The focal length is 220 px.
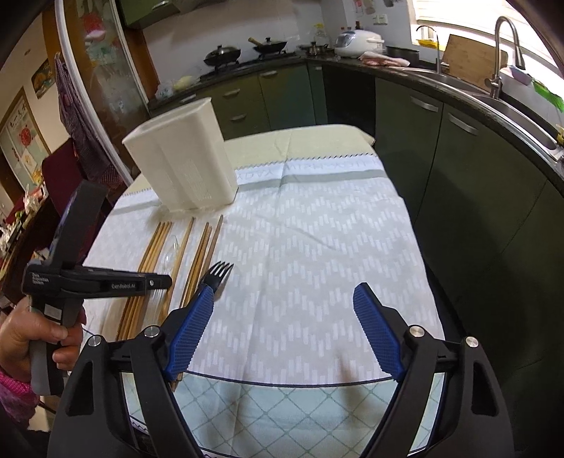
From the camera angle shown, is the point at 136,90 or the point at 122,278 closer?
the point at 122,278

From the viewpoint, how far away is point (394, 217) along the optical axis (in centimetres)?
25.0

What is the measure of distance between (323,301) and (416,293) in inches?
3.90

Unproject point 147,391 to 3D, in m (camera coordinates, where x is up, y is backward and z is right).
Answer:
(-0.048, -0.043, -0.040)

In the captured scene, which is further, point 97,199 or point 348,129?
point 348,129

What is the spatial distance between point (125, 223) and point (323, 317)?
417 mm

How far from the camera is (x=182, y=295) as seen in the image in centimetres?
23.7

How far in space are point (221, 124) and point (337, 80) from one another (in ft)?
3.167

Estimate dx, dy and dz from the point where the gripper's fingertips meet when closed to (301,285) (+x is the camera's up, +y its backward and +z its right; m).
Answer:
(-0.018, -0.090, 0.022)

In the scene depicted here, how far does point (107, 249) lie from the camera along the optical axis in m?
0.332

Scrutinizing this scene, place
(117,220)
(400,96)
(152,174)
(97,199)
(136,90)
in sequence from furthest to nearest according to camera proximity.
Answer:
(136,90) > (400,96) > (117,220) > (152,174) > (97,199)

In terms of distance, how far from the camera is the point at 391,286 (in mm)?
196

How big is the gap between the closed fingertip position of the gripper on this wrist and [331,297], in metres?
0.095

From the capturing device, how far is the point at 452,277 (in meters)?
0.651

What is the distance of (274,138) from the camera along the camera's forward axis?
0.454 m

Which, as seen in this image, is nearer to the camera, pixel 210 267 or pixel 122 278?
pixel 122 278

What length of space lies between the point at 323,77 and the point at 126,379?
1.659 m

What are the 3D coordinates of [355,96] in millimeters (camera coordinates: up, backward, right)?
(723, -938, 401)

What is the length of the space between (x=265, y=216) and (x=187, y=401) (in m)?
0.248

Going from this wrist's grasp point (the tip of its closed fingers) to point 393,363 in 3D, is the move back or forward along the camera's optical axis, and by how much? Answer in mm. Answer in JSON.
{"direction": "back", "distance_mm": 68}

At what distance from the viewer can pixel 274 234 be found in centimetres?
27.1

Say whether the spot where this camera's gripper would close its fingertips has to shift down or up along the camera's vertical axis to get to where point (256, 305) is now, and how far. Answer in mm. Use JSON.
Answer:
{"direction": "down", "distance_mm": 38}

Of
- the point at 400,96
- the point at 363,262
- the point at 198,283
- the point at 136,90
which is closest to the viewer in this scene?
the point at 363,262

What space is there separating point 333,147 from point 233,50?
1.621 metres

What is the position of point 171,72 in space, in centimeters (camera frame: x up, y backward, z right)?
(152.7, -144.3, -102.7)

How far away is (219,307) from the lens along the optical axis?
221mm

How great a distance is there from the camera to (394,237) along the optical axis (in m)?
0.232
